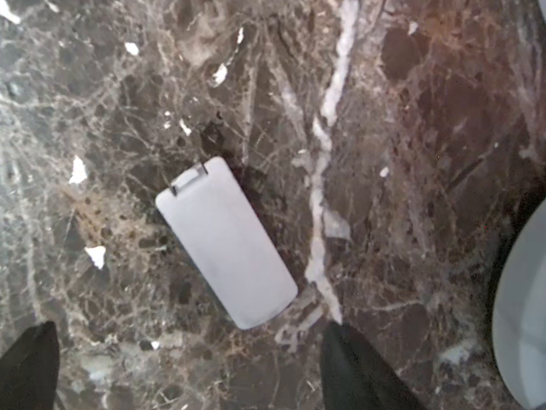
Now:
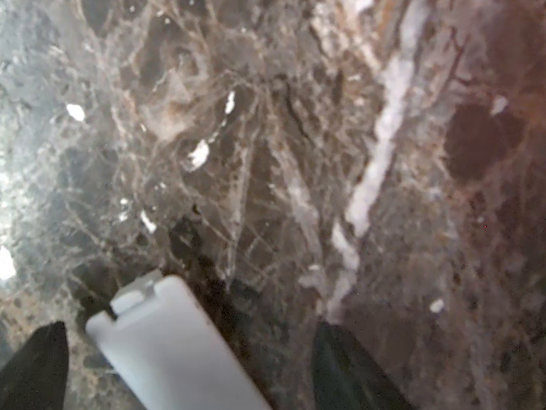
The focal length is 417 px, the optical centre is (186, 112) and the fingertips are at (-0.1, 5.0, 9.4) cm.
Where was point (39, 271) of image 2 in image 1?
[104, 173]
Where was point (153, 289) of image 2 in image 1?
[204, 167]
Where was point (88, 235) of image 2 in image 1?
[141, 141]
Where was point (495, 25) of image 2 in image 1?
out of view
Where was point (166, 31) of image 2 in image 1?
out of view
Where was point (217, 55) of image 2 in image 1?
[231, 2]
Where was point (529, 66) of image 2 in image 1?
[428, 1]
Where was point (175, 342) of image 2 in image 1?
[213, 208]
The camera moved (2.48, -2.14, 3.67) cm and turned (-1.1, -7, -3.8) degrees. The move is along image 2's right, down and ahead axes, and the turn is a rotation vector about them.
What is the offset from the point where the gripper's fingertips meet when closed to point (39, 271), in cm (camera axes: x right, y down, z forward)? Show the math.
Match in image 1: (104, 173)
Lens distortion: small
With the camera's turn undone = (104, 173) rotated by (1.1, 7, 3.8) degrees = (153, 160)
Disparity in x = 153 - 39 = 114 px
Pixels from centre = 153 - 186 = -33 px
Depth = (focal length * move right - pixels from centre * move ahead) / disparity = (417 * 2.48 - (-33) * 3.67) / 114 = (1034.16 - (-121.11)) / 114 = 1155.27 / 114 = 10.1 cm
Right of the camera ~ -3.6 cm
Down from the camera ~ 3.6 cm
From the fingertips = (right, down, depth) - fingertips = (-3.6, 3.6, 10.1) - (-0.1, 5.0, 9.4) = (-3.5, -1.4, 0.7) cm
Between the fingers? maybe
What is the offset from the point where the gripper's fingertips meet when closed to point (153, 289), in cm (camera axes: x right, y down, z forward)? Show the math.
Match in image 1: (204, 167)
Lens distortion: small
With the camera's turn undone = (204, 167) rotated by (1.1, 7, 3.8) degrees = (252, 162)
Disparity in y = 162 - 289 = -127 px
Pixels from centre = 162 - 112 = 50 px
Depth = (focal length * move down - pixels from centre * move ahead) / disparity = (417 * (-2.14) - 50 * 3.67) / (-127) = (-892.38 - 183.5) / (-127) = -1075.88 / (-127) = 8.5 cm
Right of the camera ~ -0.7 cm
Down from the camera ~ 3.4 cm
From the fingertips = (right, down, depth) - fingertips = (-0.7, 3.4, 8.5) - (-0.1, 5.0, 9.4) = (-0.6, -1.6, -0.9) cm
Between the fingers? no
